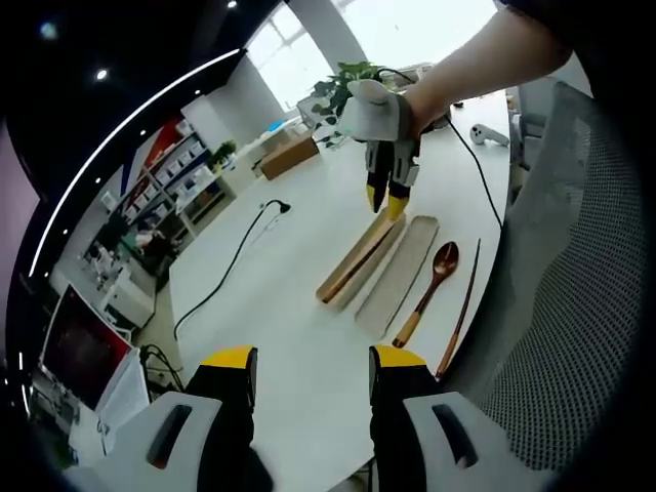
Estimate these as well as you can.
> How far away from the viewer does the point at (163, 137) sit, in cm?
389.0 centimetres
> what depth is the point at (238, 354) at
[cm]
9.1 centimetres
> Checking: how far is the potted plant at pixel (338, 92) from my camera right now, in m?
0.876 metres
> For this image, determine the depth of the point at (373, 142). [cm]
28.8 centimetres
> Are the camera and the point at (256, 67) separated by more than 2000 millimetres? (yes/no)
yes
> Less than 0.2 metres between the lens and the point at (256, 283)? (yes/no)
no
